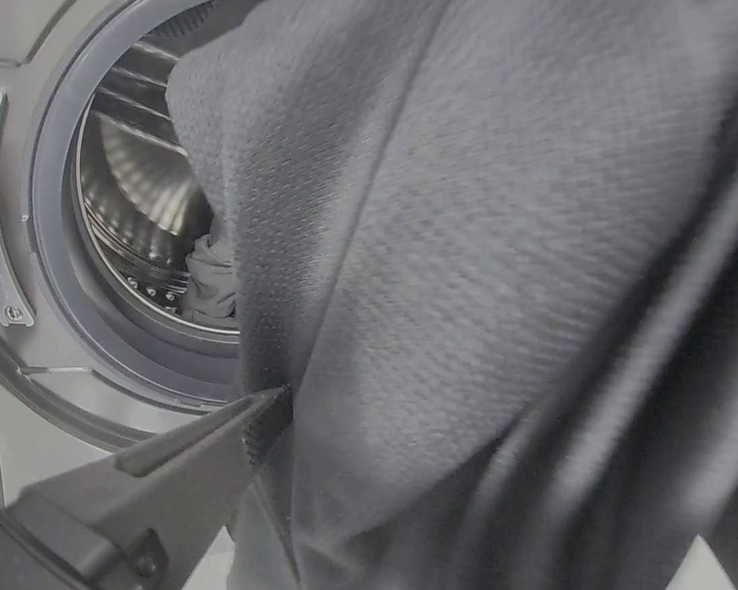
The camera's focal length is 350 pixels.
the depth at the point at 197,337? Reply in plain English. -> Looks like 0.302 m.
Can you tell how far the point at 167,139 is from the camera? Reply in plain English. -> Estimated at 0.385 m.
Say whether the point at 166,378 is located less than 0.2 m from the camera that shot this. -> Nope
